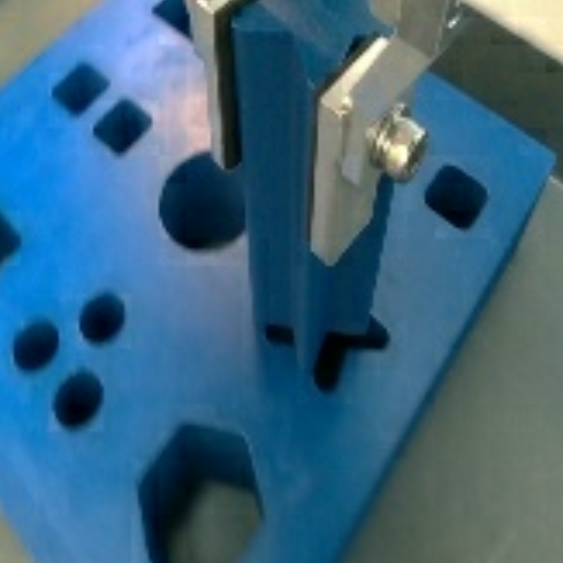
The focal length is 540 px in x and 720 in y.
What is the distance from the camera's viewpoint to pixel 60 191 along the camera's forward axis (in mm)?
235

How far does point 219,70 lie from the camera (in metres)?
0.133

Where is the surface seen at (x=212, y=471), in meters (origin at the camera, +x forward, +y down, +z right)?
(0.218, 0.058, -0.028)

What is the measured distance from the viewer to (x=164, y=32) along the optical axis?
27.9 cm

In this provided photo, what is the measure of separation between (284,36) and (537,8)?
6.1cm

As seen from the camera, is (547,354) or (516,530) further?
(547,354)

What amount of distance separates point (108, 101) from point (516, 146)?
0.189 metres

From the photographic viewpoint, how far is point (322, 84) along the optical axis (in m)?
0.115

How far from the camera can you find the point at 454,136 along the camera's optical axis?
0.801ft

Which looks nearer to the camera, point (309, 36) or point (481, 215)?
point (309, 36)

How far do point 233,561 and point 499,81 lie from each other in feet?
0.802

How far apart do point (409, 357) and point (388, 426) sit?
0.022 metres

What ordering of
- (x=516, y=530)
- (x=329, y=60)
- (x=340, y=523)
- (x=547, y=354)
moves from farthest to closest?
1. (x=547, y=354)
2. (x=516, y=530)
3. (x=340, y=523)
4. (x=329, y=60)

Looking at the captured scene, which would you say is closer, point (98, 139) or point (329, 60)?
point (329, 60)

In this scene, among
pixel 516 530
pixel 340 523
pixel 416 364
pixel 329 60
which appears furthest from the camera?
pixel 516 530

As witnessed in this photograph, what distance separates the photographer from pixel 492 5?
7.6 centimetres

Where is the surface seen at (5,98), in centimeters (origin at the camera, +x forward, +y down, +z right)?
(26.0, -6.8, -13.6)

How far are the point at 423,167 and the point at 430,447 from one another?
9.1cm

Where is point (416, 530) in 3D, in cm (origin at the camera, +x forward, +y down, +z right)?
(21.8, 7.6, 5.4)

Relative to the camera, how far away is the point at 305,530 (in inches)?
6.73

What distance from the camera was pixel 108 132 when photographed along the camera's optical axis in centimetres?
26.0

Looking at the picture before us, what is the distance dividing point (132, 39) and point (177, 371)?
149mm

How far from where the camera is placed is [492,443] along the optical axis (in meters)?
0.233
